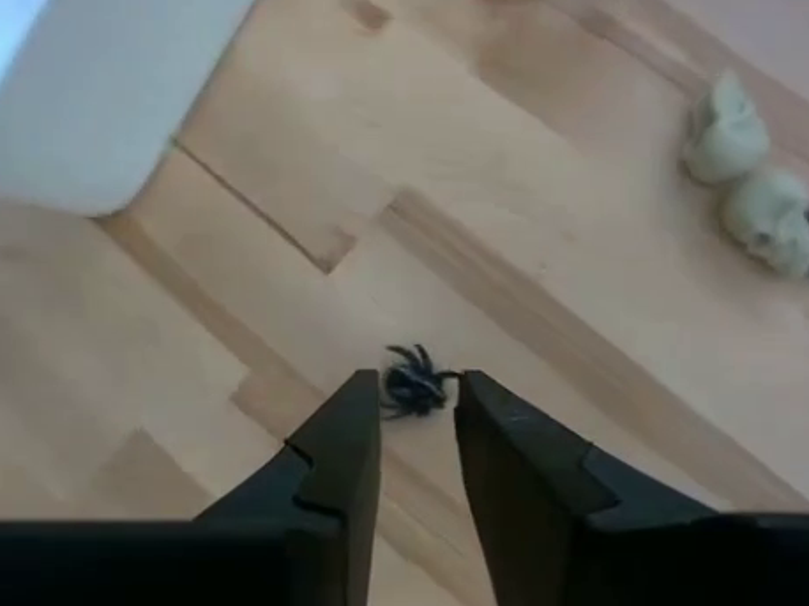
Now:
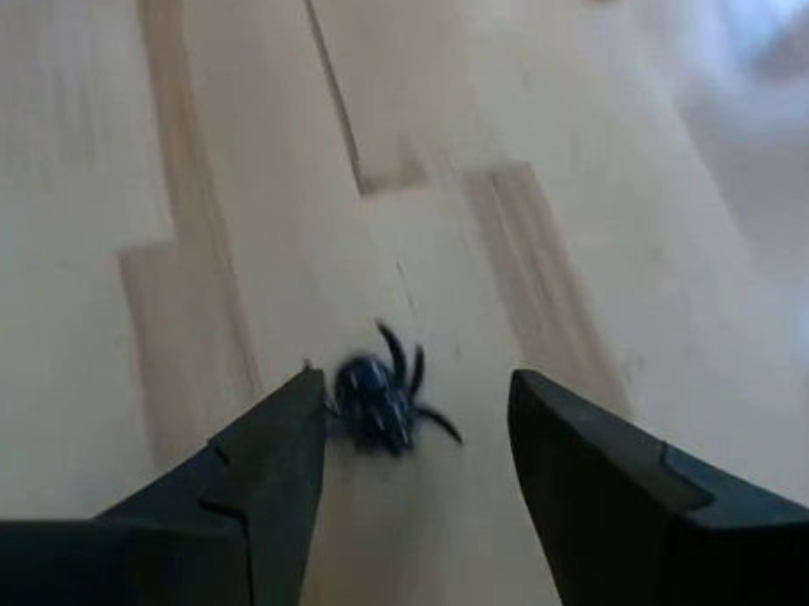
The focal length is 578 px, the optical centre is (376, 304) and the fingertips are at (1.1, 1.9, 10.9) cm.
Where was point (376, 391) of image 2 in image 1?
[410, 381]
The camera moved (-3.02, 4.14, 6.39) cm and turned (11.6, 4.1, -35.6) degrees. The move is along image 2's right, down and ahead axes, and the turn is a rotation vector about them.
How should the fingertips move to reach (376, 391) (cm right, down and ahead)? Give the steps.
In image 1: (410, 381)
Lens distortion: small
Without the rotation = (410, 381) rotated by (-11.6, -4.1, 35.6) degrees = (281, 491)
Disparity in y = 491 - 391 = 100 px
Pixels from centre = 491 - 304 = 187 px
Depth = (focal length · move down - pixels from centre · move ahead) / disparity = (578 · 4.14 - 187 · 6.39) / 100 = (2392.92 - 1194.93) / 100 = 1197.99 / 100 = 12.0 cm
Right of the camera = (x - centre x) · depth / focal length = (376 - 376) · 12.0 / 578 = 0.0 cm
Down from the camera = (y - centre y) · depth / focal length = (391 - 304) · 12.0 / 578 = 1.8 cm
From the fingertips = (right, down, depth) - fingertips = (0.0, 1.8, 12.0) - (1.1, 1.9, 10.9) = (-1.1, -0.1, 1.1) cm
Between the fingers? maybe
